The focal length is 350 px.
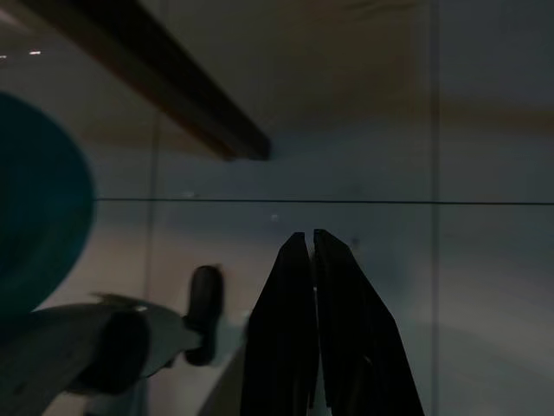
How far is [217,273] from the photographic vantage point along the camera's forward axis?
69.5 centimetres

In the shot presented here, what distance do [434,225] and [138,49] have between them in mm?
541

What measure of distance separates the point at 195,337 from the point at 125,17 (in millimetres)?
511

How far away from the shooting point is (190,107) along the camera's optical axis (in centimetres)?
42.8

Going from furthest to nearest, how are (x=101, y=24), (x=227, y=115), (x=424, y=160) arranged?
(x=424, y=160), (x=227, y=115), (x=101, y=24)

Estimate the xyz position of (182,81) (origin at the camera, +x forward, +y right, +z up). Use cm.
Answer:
(37.6, -10.3, 13.1)

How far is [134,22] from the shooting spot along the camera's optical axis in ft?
0.955

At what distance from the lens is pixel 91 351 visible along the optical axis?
336 millimetres

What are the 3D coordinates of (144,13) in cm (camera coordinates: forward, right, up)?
(29.9, -11.5, 16.2)

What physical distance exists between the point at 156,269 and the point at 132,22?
550 mm

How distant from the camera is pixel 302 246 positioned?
0.103 meters

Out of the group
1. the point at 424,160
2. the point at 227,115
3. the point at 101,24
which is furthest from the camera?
the point at 424,160

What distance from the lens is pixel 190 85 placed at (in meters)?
0.392

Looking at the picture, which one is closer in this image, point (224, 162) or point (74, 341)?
point (74, 341)

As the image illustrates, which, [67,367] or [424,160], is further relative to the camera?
[424,160]

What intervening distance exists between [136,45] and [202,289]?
0.478m

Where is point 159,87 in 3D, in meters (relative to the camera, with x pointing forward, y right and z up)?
(0.368, -0.125, 0.121)

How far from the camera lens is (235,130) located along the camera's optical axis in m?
0.525

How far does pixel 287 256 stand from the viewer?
0.312ft

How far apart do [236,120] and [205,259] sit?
1.029 ft

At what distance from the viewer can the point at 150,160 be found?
2.519ft

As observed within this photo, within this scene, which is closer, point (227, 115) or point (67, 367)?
point (67, 367)

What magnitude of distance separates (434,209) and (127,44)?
0.546 m
